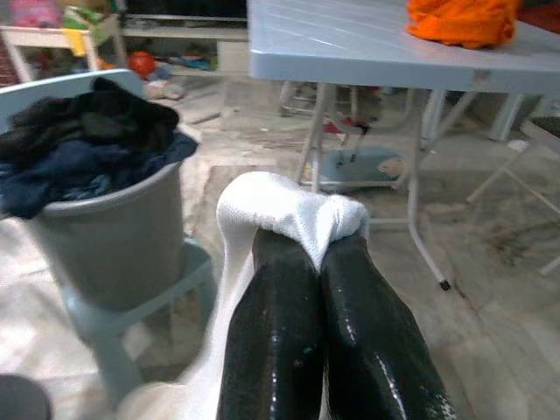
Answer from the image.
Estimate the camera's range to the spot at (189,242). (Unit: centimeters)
85.2 centimeters.
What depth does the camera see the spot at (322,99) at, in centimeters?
102.4 centimeters.
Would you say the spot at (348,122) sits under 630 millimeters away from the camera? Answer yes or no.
No.
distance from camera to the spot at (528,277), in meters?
1.215 meters.
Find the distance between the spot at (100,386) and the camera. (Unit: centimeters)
85.9 centimeters.
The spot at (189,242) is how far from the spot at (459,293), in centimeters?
86.8 centimeters.
